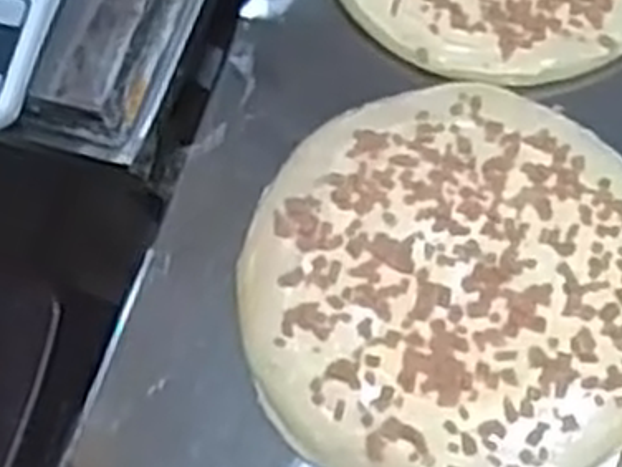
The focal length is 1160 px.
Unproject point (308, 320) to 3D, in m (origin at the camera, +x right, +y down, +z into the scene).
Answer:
(-0.001, 0.039, 0.535)

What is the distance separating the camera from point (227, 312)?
0.566m

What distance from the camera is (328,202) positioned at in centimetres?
55.1

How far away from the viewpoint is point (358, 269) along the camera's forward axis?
0.540 metres

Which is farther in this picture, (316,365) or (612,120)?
(612,120)

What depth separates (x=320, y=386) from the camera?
53.1 centimetres

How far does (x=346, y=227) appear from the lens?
1.793 feet

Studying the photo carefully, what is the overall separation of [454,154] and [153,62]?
0.512 feet

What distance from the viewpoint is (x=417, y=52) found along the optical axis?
59.2 cm

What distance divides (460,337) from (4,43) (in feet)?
0.810

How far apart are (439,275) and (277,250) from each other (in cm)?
7.6

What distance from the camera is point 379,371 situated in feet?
1.733

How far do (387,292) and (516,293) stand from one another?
60mm

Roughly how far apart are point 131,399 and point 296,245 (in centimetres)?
10.6

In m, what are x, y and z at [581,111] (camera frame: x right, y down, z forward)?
(0.142, -0.064, 0.598)

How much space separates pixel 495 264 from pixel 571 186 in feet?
0.177

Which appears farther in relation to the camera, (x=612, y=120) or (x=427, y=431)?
(x=612, y=120)

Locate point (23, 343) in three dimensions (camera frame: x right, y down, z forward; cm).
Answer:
(-20.4, 7.8, 88.1)

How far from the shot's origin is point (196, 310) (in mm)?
570

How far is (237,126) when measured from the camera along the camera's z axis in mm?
595
